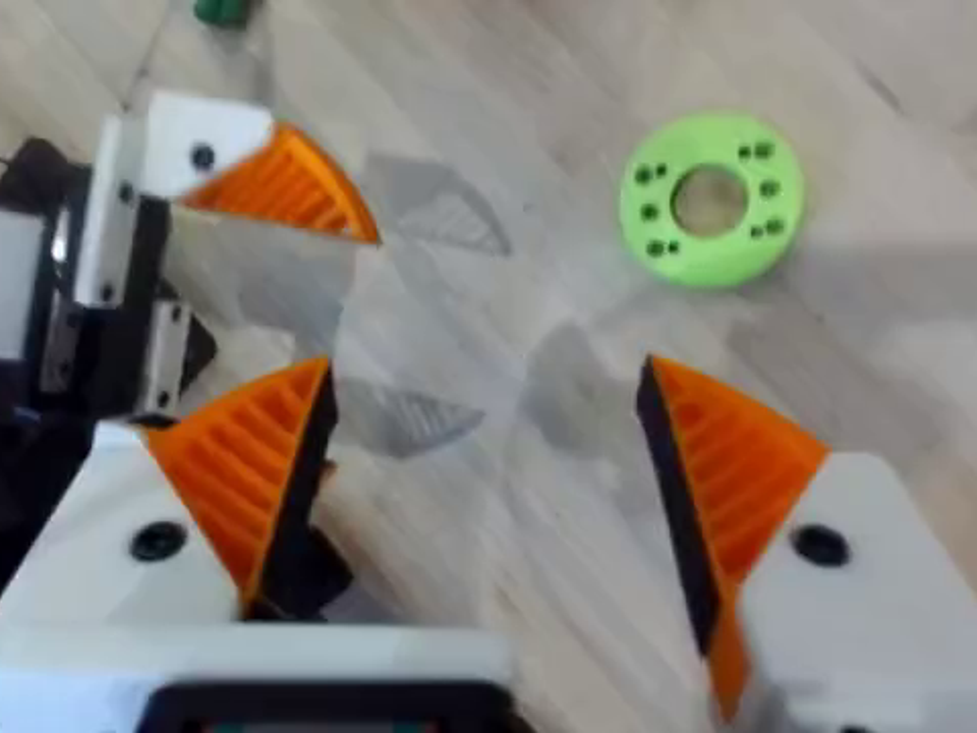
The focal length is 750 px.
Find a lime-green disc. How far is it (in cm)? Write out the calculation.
Pixel: (727, 141)
Edge pixels: (619, 200), (802, 200)
Apparent size = 802 − 619 = 183 px
True size ≈ 8.8 cm
Distance = focal length × true size ÷ apparent size = 750 × 8.8 ÷ 183 = 36.1 cm
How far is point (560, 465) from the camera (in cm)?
43.3
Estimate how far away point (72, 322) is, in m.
0.29
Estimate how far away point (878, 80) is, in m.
0.36
